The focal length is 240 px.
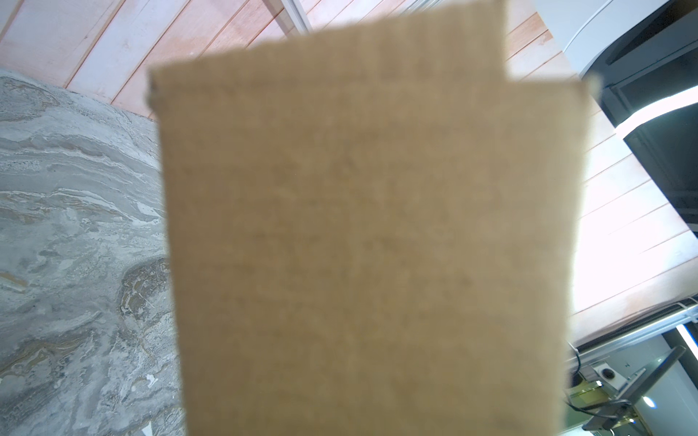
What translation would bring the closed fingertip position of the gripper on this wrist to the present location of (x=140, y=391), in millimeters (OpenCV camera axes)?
(-227, 125, 182)

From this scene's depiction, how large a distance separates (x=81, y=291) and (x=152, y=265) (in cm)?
8.8

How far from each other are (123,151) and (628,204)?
1.174m

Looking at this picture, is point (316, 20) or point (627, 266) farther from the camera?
point (627, 266)

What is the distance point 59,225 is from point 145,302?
0.420 feet

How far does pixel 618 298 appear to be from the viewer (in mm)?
685

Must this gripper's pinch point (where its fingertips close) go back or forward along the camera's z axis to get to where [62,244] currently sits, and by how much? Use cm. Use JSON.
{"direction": "forward", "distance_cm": 19.1}

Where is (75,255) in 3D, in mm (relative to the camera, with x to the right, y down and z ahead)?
(-316, 34, 290)

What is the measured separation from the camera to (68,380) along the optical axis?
0.767 feet

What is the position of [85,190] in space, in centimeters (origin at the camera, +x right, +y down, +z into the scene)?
(-35.5, -4.6, 33.8)

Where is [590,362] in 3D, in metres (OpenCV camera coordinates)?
(0.694, 0.358, 0.681)

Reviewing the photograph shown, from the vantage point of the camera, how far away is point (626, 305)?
0.683 metres

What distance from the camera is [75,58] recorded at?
0.374 meters

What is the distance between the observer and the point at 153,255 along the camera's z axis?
373 mm

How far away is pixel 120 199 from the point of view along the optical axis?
1.231 ft

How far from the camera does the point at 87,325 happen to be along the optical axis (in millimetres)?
266

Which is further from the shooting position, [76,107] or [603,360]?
[603,360]

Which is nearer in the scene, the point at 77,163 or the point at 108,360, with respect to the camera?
the point at 108,360

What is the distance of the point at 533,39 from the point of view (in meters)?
0.682

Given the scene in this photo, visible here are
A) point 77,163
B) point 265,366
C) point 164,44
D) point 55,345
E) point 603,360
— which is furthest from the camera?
point 603,360

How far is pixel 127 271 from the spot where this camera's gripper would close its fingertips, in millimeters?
373

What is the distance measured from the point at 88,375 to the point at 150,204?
9.95 inches

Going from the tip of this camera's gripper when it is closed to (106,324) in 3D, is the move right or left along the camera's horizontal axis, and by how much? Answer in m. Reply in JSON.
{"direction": "left", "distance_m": 0.271}

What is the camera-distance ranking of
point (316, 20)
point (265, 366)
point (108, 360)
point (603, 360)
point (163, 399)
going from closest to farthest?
point (265, 366) → point (108, 360) → point (163, 399) → point (316, 20) → point (603, 360)

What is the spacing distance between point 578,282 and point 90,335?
104.6 centimetres

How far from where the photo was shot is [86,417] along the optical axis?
0.232m

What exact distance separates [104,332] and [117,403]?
7.4 centimetres
